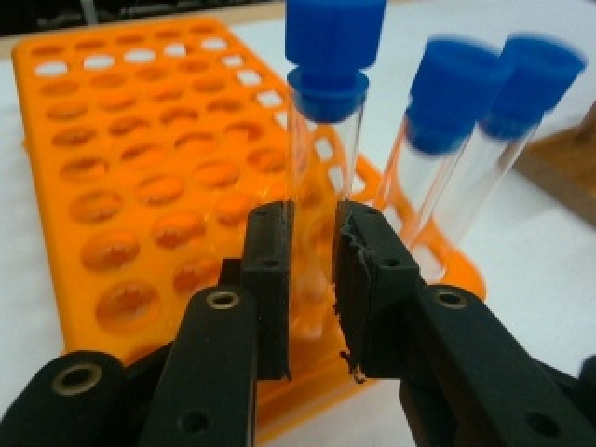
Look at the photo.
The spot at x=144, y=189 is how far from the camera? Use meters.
0.150 meters.

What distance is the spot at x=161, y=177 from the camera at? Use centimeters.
15.5 centimeters.

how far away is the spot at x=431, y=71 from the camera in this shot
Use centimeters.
7.6 centimeters.

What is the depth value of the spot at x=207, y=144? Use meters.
0.173 meters.

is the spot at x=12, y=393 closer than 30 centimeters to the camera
Yes.

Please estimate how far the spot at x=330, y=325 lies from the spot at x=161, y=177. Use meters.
0.094 meters.

